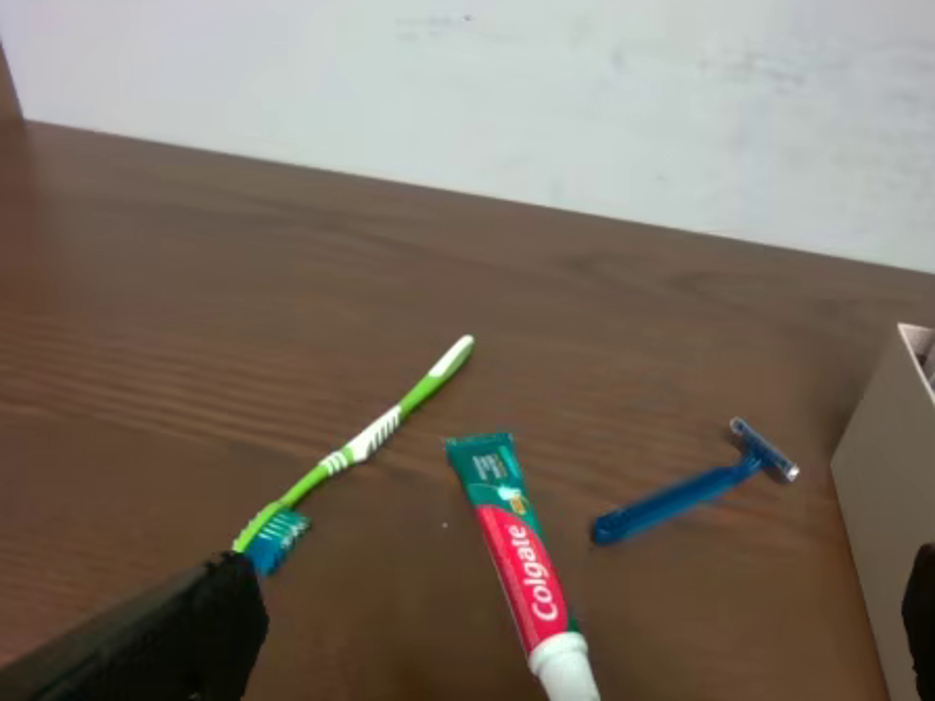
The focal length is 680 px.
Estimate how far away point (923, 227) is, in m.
0.584
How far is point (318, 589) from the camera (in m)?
0.267
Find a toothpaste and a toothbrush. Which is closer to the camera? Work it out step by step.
Toothpaste: at (482, 455), depth ≈ 32.4 cm
Toothbrush: at (277, 528), depth ≈ 27.7 cm
Comparison: 27.7 < 32.4
Answer: toothbrush
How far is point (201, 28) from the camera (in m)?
0.555
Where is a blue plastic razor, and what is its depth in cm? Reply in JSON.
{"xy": [676, 499], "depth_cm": 32.6}
